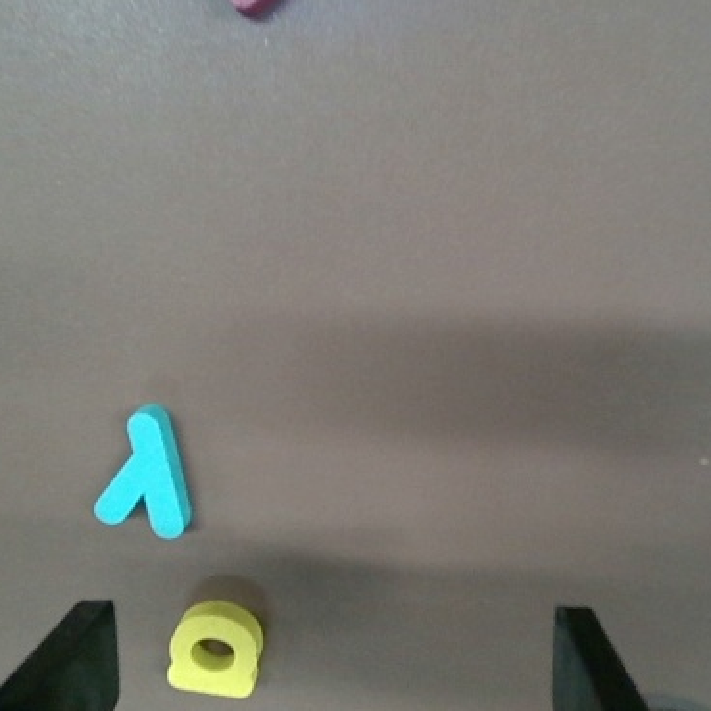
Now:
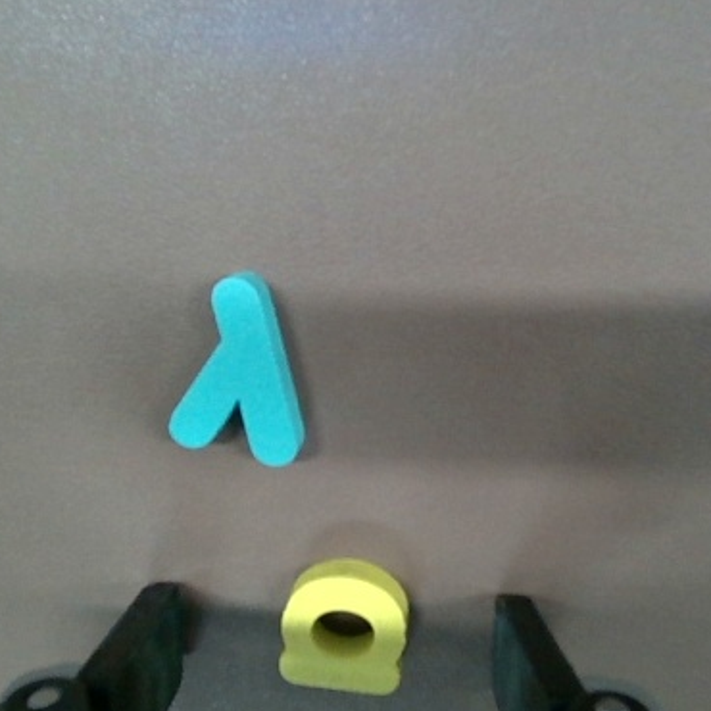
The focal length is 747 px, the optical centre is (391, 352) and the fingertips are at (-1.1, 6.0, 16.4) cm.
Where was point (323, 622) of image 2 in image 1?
[201, 645]
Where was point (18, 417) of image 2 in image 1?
out of view
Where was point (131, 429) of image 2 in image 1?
[67, 506]
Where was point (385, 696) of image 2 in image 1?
[243, 698]
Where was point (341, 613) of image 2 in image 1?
[212, 640]
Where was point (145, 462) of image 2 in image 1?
[76, 530]
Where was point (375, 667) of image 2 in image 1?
[235, 678]
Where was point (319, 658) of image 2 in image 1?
[196, 670]
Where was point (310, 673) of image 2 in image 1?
[189, 681]
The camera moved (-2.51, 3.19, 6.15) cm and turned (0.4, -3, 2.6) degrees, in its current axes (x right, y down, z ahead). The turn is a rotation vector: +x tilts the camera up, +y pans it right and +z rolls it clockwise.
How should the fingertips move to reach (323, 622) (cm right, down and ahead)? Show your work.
Same point in image 1: (201, 645)
Lens distortion: small
Without the rotation = (201, 645) rotated by (-0.4, 3, -2.6) degrees = (255, 655)
Shift in x = 255 − 323 = -68 px
Pixels from centre = 255 − 391 = -136 px
Depth = (focal length × move right − pixels from centre × move ahead) / shift = (747 × (-2.51) − (-136) × 6.15) / (-68) = (-1874.97 − (-836.4)) / (-68) = -1038.57 / (-68) = 15.3 cm
Right of the camera = (x − centre x) × depth / focal length = (323 − 391) × 15.3 / 747 = -1.4 cm
Down from the camera = (y − centre y) × depth / focal length = (622 − 352) × 15.3 / 747 = 5.5 cm
From the fingertips = (right, down, depth) − fingertips = (-1.4, 5.5, 15.3) − (-1.1, 6.0, 16.4) = (-0.3, -0.5, -1.1) cm
Between the fingers? yes
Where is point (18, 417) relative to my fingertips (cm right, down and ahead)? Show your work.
Same point in image 1: out of view, so can't triangulate
Depth by eye ≈ 14.5 cm
Right of the camera = (x − centre x) × depth / focal length = (18 − 391) × 14.5 / 747 = -7.2 cm
Down from the camera = (y − centre y) × depth / focal length = (417 − 352) × 14.5 / 747 = 1.3 cm
From the fingertips = (right, down, depth) − fingertips = (-7.2, 1.3, 14.5) − (-1.1, 6.0, 16.4) = (-6.1, -4.7, -1.9) cm
Between the fingers? no
